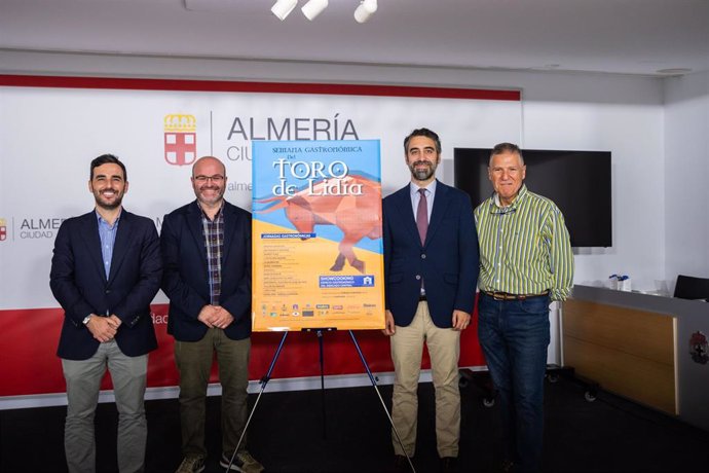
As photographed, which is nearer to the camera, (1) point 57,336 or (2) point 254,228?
(2) point 254,228

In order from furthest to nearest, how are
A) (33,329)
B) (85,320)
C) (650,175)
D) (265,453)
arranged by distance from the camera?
(650,175), (33,329), (265,453), (85,320)

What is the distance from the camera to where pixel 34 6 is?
3.34 meters

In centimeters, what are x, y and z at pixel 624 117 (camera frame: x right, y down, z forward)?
(258, -113, 523)

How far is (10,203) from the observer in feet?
14.2

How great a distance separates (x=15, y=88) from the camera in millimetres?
4316

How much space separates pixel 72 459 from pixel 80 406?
0.26 m

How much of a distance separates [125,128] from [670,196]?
497cm

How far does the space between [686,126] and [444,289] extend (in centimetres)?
356

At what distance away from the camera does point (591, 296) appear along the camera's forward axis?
15.6 feet

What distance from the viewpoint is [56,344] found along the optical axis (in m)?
4.39

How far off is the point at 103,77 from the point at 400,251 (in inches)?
119

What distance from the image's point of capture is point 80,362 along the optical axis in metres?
2.66

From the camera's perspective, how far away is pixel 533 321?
2752 mm

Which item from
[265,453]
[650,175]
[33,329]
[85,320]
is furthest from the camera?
[650,175]

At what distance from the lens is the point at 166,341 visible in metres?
4.55

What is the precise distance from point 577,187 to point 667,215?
1.15 m

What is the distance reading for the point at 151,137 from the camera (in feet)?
14.8

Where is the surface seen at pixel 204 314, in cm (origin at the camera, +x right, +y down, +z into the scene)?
(-79, 41, 291)

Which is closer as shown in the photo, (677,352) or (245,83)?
(677,352)

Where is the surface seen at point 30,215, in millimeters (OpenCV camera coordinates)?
(-2566, -167, 4332)

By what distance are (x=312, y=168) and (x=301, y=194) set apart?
0.16m
